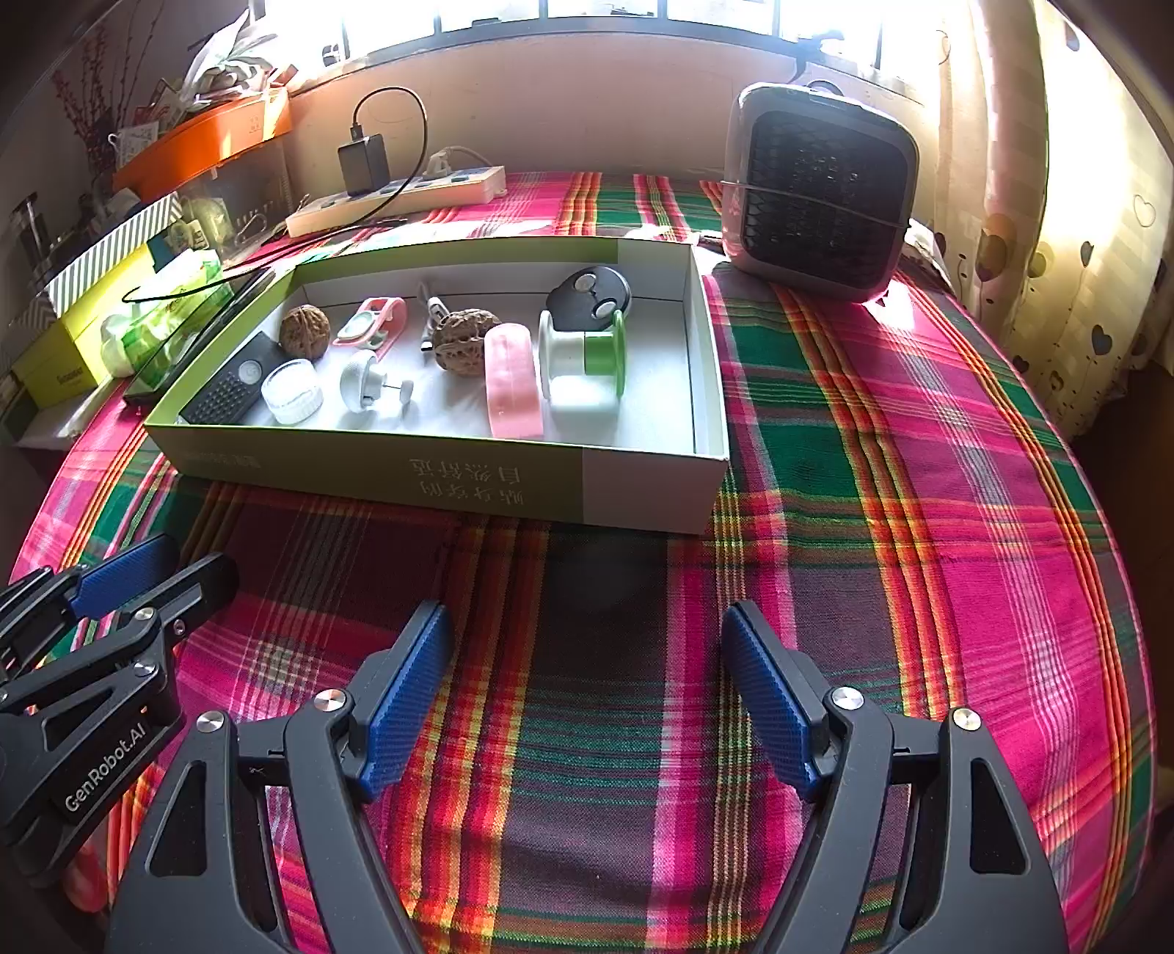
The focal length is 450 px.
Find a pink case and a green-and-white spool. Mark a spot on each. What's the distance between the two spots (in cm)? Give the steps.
Pink case: at (514, 379), depth ≈ 14.9 cm
Green-and-white spool: at (584, 360), depth ≈ 16.0 cm
Gap in the image plane ≈ 2.6 cm
Depth gap = 16.0 - 14.9 = 1.1 cm
Straight-line distance = √(gap in the image plane² + depth gap²) = √(2.6² + 1.1²) = 2.8 cm
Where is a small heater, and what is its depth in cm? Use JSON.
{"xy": [819, 199], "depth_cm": 18.8}
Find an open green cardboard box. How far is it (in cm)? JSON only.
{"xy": [441, 478], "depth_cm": 12.8}
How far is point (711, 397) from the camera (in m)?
0.136
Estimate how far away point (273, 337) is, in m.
0.212
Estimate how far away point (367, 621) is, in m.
0.122
